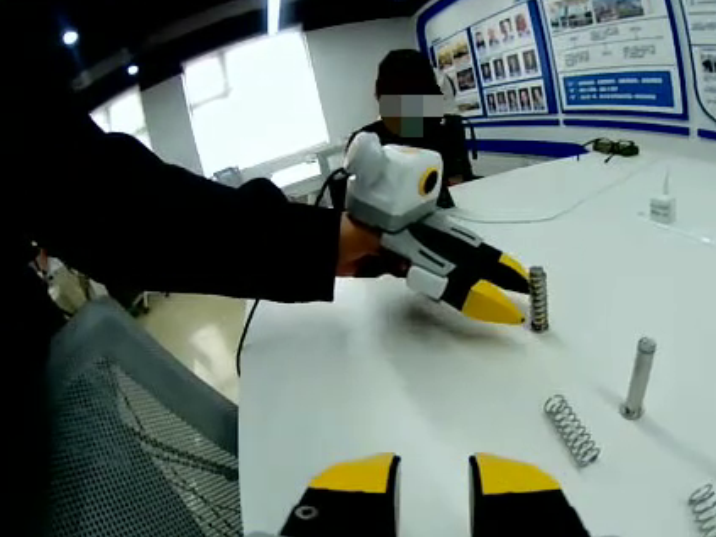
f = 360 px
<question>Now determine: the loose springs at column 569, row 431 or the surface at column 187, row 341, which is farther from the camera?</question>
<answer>surface at column 187, row 341</answer>
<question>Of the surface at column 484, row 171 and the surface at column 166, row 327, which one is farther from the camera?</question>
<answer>surface at column 484, row 171</answer>
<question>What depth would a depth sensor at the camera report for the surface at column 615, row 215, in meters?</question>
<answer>0.44</answer>
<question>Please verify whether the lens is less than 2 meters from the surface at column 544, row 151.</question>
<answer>No.</answer>
